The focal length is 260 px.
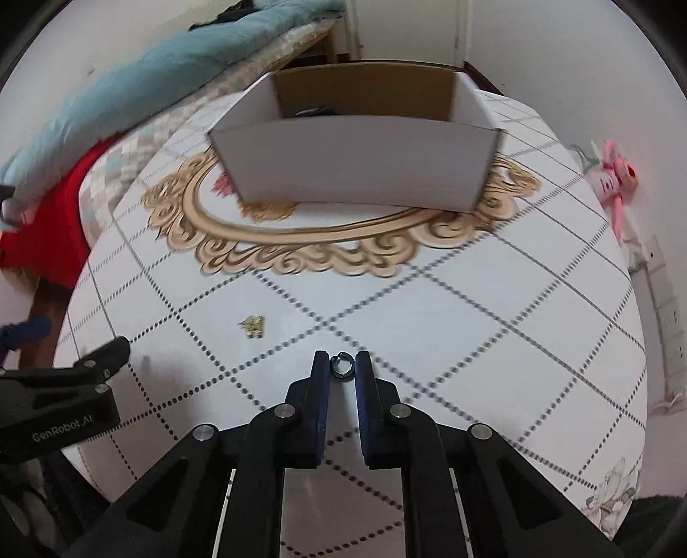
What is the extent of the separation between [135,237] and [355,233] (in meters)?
0.212

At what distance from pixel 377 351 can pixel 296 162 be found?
0.121 m

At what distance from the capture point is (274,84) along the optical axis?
18.6cm

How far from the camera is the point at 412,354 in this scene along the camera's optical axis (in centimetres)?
12.9

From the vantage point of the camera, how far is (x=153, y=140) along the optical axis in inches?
11.97

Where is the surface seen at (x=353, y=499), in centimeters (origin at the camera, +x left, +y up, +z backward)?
(-0.6, -10.1, -9.9)

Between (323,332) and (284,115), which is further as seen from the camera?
(284,115)

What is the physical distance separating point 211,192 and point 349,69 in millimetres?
165

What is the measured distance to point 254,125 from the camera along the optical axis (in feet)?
0.406

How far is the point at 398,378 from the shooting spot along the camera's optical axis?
125 millimetres

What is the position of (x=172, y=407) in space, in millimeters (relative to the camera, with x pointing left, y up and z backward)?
(103, -70, -126)

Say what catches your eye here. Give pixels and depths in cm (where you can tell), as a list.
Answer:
- small dark ring (341, 367)
- white cardboard box (357, 168): 14.8 cm
- white tablecloth (451, 326): 13.3 cm
- pink plush toy (618, 180)

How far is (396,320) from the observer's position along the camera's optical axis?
0.138m

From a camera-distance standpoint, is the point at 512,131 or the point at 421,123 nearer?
the point at 421,123

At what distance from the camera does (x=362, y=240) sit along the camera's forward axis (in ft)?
0.536

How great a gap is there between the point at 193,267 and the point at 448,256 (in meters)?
0.173

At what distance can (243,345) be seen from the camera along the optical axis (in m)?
0.140

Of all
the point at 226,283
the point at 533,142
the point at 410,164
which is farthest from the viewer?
the point at 533,142
